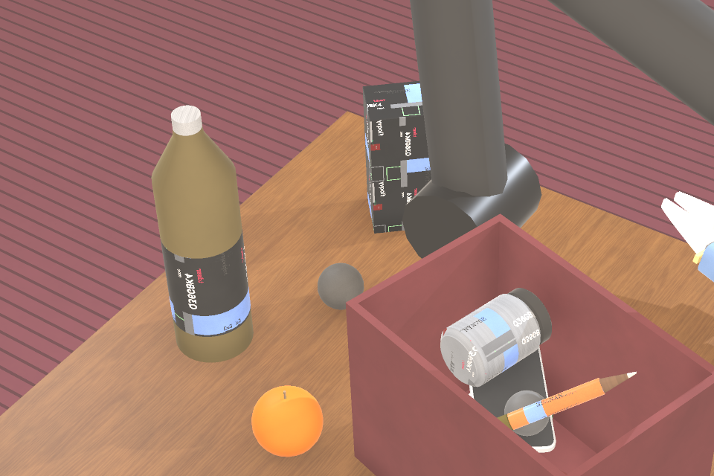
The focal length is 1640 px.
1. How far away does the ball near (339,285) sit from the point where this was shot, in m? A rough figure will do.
1.8 m.
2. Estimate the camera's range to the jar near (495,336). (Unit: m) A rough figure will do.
1.6 m.
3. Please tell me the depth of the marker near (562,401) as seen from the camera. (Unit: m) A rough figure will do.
1.5 m.
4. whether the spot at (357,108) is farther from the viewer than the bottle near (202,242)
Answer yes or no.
Yes.
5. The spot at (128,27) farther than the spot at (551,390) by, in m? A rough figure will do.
2.1 m.
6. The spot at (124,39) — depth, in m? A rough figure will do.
3.8 m.
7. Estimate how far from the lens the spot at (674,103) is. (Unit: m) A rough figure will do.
3.6 m.
